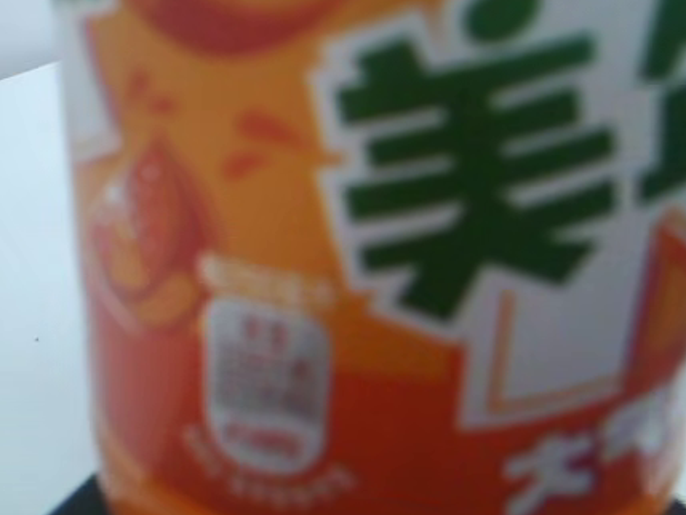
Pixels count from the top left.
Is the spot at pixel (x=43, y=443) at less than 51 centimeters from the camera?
yep
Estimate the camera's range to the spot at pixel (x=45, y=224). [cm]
40.0 centimeters
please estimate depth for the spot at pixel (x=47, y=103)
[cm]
55.9 centimeters
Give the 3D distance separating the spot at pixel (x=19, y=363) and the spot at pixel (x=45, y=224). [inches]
4.6 inches
